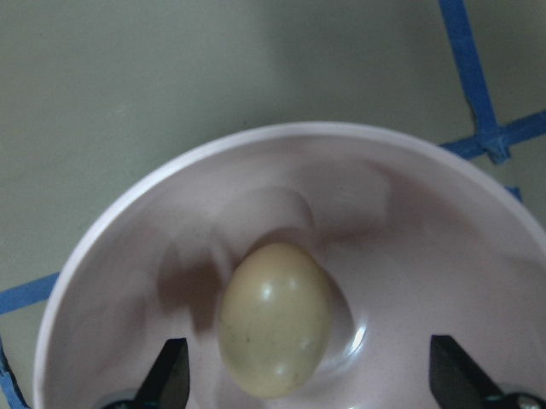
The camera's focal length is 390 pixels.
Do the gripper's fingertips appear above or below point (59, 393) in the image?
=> Above.
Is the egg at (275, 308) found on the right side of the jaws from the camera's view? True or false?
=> False.
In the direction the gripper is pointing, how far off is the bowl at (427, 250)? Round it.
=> 1 cm.
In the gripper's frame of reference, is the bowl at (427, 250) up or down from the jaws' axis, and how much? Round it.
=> 4 cm up.
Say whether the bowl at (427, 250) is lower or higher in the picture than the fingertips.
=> Higher.
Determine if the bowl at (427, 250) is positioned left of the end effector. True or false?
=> False.
